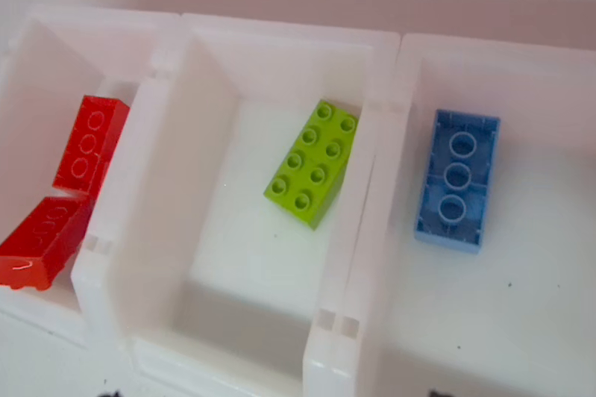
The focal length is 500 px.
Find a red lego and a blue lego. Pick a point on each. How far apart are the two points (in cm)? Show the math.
Red lego: pixel (33, 254), depth: about 28.2 cm
Blue lego: pixel (466, 135), depth: about 25.8 cm
Offset in the image plane: about 24.1 cm
Depth offset = 28.2 - 25.8 = 2.4 cm
Total distance = sqrt(offset in the image plane^2 + depth offset^2) = sqrt(24.1^2 + 2.4^2) = 24.2 cm
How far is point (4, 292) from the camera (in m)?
0.299
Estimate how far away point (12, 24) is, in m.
0.448
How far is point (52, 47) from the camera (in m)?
0.332
